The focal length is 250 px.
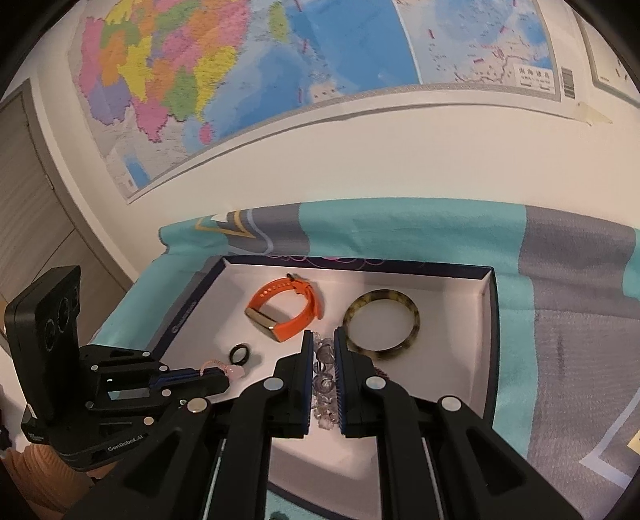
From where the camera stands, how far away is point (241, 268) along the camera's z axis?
0.958 ft

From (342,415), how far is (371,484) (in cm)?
9.7

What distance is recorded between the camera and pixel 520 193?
167 millimetres

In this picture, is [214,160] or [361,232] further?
[214,160]

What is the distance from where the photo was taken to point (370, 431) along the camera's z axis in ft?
0.21

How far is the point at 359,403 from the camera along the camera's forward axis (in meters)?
0.07

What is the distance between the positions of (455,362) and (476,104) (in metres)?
0.21

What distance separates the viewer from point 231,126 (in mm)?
251

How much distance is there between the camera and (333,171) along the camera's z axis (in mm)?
251

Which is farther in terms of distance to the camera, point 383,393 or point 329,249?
point 329,249

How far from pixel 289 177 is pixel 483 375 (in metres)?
0.28

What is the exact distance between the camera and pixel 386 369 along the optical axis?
16.2 centimetres

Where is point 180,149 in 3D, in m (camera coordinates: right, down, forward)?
(-0.229, -0.206, 0.310)

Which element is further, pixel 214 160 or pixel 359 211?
pixel 214 160

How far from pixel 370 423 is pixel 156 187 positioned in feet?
1.89

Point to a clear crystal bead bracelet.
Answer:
[324,380]

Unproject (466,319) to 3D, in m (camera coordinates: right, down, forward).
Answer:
(0.112, 0.034, 0.165)

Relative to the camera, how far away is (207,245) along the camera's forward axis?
0.43 meters
